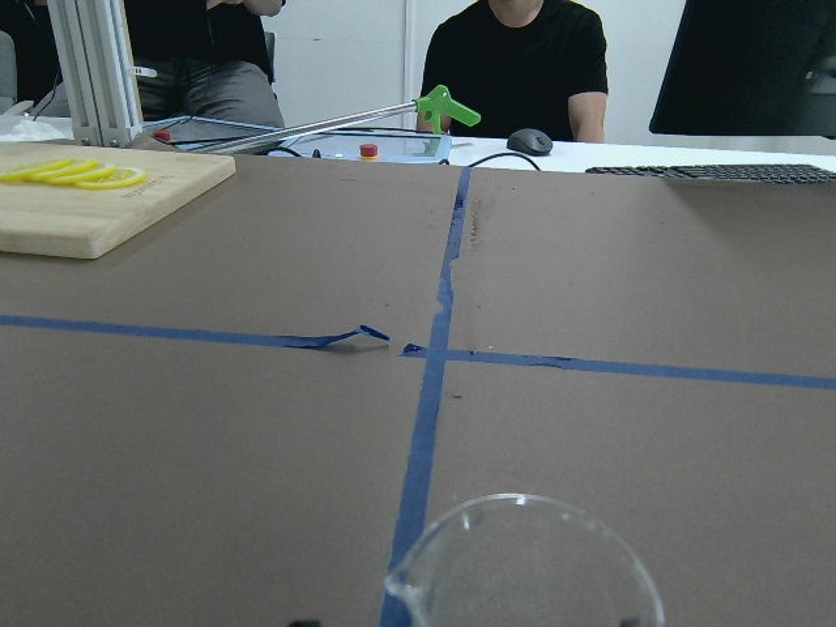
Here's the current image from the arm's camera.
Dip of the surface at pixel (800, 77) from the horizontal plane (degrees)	84°
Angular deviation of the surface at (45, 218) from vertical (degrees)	89°
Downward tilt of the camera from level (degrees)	27°
